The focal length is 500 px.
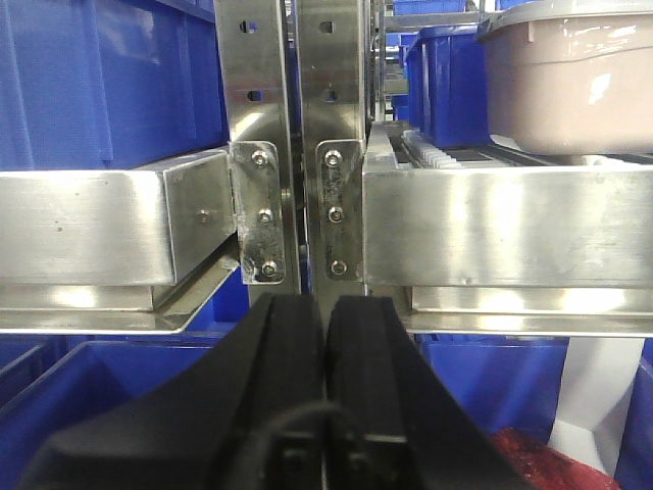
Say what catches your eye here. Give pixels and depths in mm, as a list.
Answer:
- uprights (317,120): 390 mm

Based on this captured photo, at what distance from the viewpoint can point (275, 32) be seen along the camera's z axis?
14.61 inches

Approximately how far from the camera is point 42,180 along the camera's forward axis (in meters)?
0.28

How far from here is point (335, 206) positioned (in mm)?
409

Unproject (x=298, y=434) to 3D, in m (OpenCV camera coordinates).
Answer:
(-0.002, 0.029, 0.069)

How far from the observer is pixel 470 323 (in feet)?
1.01

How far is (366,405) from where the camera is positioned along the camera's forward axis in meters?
0.07

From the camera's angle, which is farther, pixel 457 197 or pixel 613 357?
pixel 613 357

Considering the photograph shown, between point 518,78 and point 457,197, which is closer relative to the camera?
point 457,197

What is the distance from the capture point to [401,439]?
65 millimetres

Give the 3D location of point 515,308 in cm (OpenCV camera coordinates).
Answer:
(12.4, 5.3, 31.2)

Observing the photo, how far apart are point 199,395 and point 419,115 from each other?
0.81 meters

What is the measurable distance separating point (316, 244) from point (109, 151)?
19.1 centimetres

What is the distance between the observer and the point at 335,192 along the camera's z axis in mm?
406

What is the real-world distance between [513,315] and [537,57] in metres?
0.30

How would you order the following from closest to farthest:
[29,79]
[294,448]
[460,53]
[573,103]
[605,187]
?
1. [294,448]
2. [605,187]
3. [29,79]
4. [573,103]
5. [460,53]

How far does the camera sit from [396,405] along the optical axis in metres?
0.07

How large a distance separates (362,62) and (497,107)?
0.820ft
